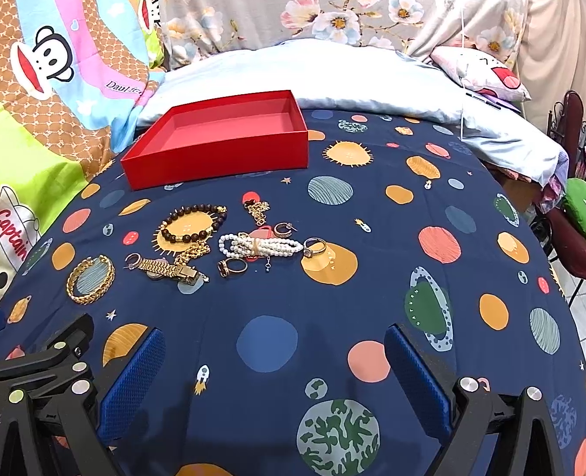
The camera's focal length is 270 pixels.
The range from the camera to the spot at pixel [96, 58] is 47.5 cm.
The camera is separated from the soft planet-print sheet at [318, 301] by 19.8 cm.
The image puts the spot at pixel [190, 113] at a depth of 46.8 cm.
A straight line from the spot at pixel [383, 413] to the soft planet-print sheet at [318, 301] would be 9.5 cm long.
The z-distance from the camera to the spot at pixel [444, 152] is 38.8 cm.
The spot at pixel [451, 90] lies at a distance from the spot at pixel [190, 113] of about 81.8 cm.
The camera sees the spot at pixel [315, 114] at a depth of 48.4 cm.
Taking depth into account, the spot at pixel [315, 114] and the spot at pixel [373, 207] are 29.6 cm apart.
